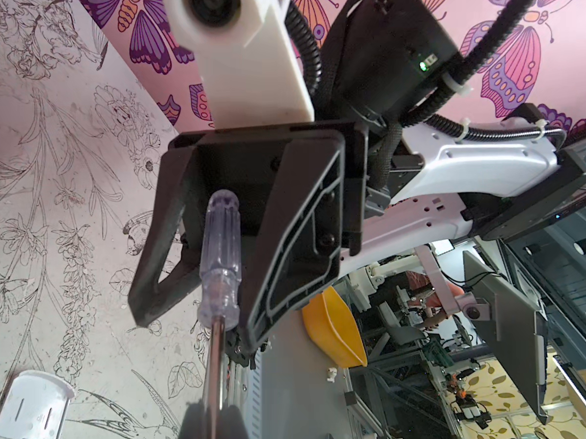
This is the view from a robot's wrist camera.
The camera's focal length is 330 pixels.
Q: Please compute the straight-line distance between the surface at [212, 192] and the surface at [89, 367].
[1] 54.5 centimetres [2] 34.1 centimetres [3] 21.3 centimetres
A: 3
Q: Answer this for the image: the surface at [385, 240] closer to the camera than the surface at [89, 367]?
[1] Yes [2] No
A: 2
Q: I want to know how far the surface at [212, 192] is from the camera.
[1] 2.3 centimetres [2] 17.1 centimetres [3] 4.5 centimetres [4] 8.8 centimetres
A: 2
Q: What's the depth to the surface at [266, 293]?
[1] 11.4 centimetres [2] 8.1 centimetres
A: 1
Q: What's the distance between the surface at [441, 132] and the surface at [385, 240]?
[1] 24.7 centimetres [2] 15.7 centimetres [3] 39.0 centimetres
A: 2
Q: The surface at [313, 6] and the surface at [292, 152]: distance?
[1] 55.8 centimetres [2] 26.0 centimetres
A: 1
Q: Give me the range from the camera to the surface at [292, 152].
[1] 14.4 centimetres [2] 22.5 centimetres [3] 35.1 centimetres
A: 1
